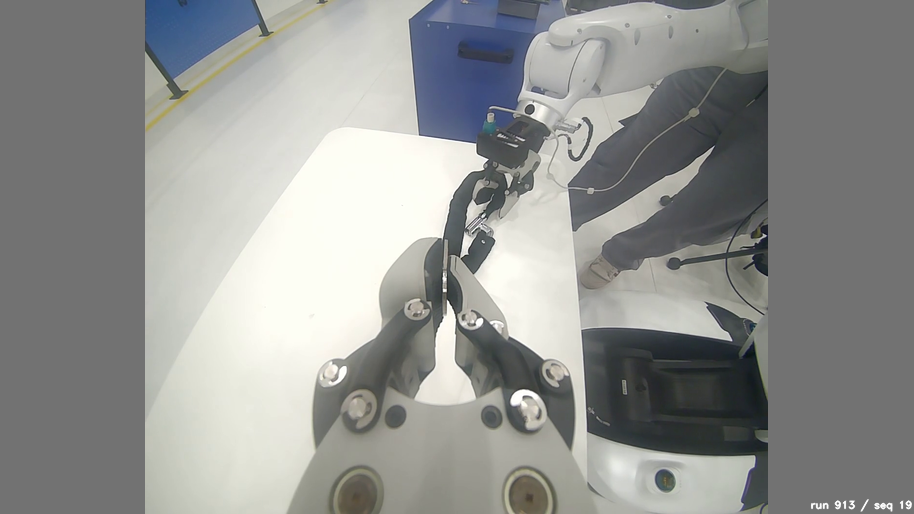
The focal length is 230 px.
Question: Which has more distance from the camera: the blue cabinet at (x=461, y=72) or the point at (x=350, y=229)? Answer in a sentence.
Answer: Seen from the camera, of the point at (x=350, y=229) and the blue cabinet at (x=461, y=72) the further one is the blue cabinet at (x=461, y=72).

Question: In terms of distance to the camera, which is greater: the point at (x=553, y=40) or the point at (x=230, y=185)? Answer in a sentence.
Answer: Of the point at (x=553, y=40) and the point at (x=230, y=185), the one with the larger depth is the point at (x=230, y=185).

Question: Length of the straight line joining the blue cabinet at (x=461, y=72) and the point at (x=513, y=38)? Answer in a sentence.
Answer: The blue cabinet at (x=461, y=72) and the point at (x=513, y=38) sit about 0.147 meters from each other.

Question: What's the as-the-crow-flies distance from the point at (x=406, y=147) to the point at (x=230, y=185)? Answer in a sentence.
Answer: The point at (x=406, y=147) and the point at (x=230, y=185) sit about 1.450 meters from each other.

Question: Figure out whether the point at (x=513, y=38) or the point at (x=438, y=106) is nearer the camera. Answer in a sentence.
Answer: Out of the point at (x=438, y=106) and the point at (x=513, y=38), closest to the camera is the point at (x=513, y=38).

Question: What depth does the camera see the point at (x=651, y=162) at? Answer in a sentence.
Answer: The point at (x=651, y=162) appears at a camera distance of 0.609 meters.

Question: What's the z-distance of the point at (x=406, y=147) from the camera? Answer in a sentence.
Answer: From where the picture was taken, the point at (x=406, y=147) is about 0.565 meters away.

